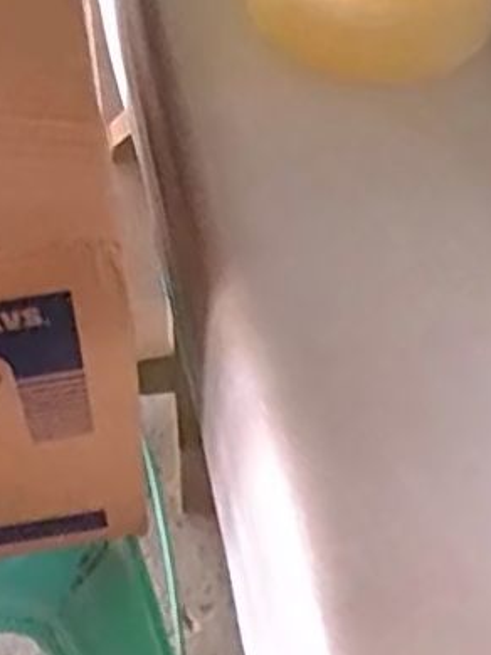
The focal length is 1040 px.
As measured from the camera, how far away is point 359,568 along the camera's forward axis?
0.35 m

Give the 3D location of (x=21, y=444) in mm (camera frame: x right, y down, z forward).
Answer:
(-102, 53, 467)

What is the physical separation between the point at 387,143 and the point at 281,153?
0.04 meters

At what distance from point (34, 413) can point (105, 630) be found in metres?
0.27

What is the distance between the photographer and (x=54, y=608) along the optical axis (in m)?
0.65

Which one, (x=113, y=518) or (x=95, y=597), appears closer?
(x=113, y=518)

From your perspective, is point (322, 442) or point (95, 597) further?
point (95, 597)

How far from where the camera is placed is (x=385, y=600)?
0.35m

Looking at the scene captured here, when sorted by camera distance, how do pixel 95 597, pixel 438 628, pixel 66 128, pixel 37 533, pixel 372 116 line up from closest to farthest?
pixel 438 628, pixel 66 128, pixel 372 116, pixel 37 533, pixel 95 597

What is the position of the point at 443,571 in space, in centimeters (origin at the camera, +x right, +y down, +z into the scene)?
(6.4, 8.0, 35.3)

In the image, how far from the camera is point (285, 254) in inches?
16.11

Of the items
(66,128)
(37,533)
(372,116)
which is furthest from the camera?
(37,533)

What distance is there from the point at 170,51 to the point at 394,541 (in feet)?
0.77

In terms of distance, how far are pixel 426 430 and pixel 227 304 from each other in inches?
3.41

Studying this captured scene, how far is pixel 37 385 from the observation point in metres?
0.43

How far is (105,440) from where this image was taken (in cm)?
48.3

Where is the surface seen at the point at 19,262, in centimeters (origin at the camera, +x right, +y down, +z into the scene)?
(-8.1, -2.3, 36.5)

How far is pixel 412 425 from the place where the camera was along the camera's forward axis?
0.38 meters

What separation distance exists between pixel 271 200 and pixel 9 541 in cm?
26.2

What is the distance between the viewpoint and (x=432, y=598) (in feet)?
1.14

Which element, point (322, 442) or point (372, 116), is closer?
point (322, 442)

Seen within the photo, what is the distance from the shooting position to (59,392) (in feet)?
1.42

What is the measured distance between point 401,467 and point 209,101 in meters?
0.18
